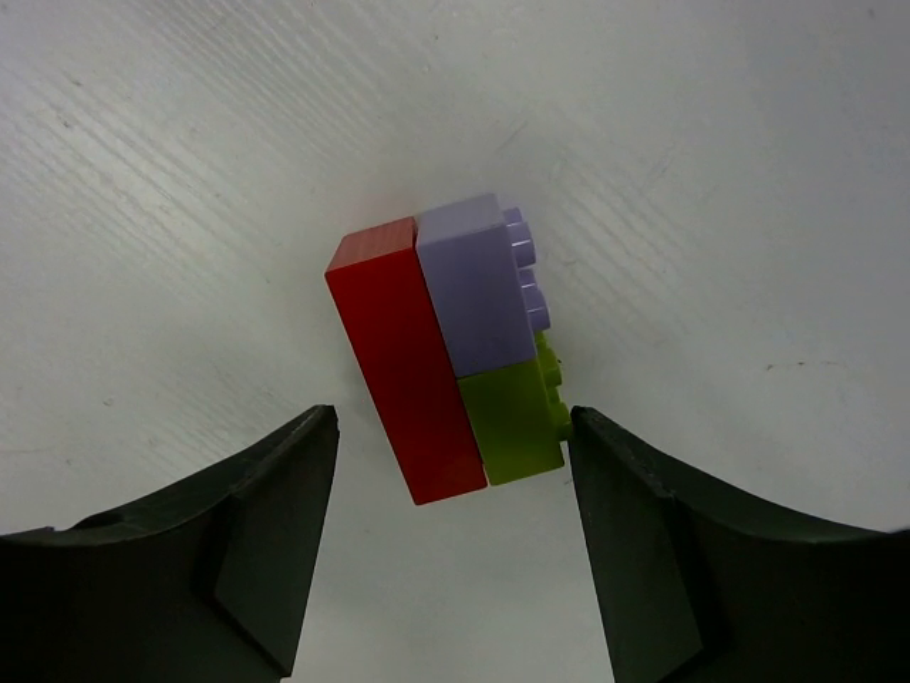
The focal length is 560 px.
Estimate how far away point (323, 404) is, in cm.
14.7
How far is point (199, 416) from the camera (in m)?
0.161
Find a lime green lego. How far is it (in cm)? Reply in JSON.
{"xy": [516, 411], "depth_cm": 12.6}
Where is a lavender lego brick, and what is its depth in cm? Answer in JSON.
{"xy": [472, 245], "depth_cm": 11.1}
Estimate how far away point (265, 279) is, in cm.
14.5
